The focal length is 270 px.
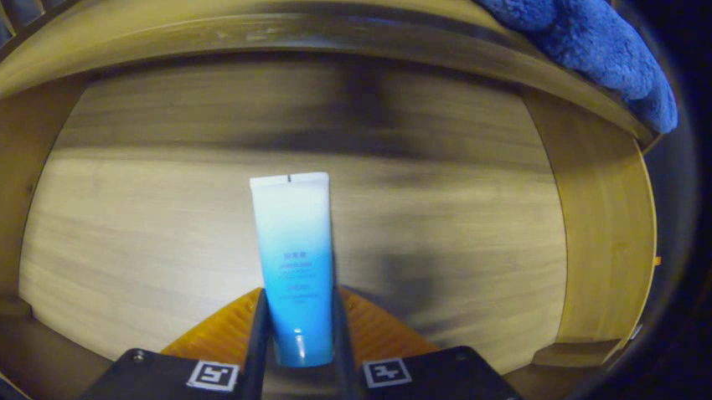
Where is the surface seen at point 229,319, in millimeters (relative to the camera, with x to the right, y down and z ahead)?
(-54, 63, 104)

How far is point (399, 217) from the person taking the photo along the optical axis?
18.3 centimetres

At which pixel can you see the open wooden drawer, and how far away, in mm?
(152,231), 152 mm

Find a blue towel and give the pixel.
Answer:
(554,13)

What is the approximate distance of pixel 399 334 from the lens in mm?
99

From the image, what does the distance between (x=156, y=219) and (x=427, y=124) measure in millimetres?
225

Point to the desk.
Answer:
[228,5]

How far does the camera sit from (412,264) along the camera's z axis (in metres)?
0.174

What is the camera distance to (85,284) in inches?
4.98

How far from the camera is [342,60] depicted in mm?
223

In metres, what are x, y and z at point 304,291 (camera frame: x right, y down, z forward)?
(-0.025, 0.054, 0.132)

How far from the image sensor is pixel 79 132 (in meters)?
0.163

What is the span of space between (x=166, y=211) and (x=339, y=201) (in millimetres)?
123

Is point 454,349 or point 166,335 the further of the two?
point 166,335

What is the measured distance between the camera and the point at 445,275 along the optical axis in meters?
0.174

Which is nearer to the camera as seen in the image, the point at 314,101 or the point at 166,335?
the point at 166,335

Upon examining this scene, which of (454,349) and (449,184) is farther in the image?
(449,184)

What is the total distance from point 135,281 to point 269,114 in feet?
0.591

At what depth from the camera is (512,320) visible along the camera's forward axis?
0.171 m

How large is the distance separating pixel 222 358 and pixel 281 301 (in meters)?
0.056
